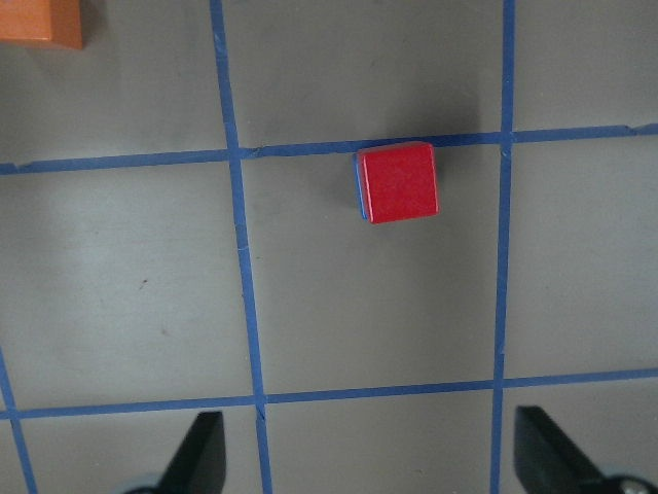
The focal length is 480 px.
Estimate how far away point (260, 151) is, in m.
0.41
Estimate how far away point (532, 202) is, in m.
0.43
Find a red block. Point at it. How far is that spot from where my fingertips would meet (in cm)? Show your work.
Where the fingertips would meet: pixel (366, 419), depth ~ 16.0 cm
Red block: pixel (396, 175), depth ~ 36.4 cm
Ahead = object depth - fingertip depth = 36.4 - 16.0 = 20.4 cm
Right of the fingertips ~ 3.8 cm
Down from the fingertips ~ -11.2 cm
Straight-line distance = sqrt(ahead**2 + right**2 + down**2) = sqrt(20.4**2 + 3.8**2 + (-11.2)**2) = 23.6 cm
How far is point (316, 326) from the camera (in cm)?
45.7
